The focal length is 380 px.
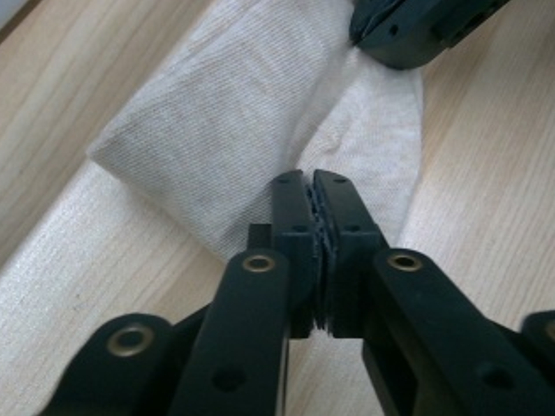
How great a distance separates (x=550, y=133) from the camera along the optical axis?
138 millimetres

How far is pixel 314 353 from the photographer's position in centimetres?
11.1

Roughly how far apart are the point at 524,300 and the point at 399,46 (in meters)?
0.090

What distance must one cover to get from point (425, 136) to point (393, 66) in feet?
0.103

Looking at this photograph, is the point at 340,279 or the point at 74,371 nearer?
the point at 74,371

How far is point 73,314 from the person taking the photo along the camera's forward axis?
0.106 meters

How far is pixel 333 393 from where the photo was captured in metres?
0.110

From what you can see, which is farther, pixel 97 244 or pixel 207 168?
pixel 97 244

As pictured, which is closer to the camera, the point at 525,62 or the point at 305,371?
the point at 305,371

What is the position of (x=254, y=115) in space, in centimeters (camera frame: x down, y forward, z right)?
(-2.1, 8.6, -0.5)

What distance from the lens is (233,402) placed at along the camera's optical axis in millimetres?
47

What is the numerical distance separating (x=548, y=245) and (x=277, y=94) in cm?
10.8

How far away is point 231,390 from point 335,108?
3.13 inches

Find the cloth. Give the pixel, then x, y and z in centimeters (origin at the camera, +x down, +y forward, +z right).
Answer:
[242,96], at (-2.5, 8.5, -0.8)

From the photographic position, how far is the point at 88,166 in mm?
115

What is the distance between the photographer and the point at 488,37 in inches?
5.68

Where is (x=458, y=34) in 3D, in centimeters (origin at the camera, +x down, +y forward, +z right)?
(-4.8, 10.4, 5.0)

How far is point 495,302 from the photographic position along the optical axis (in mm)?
122
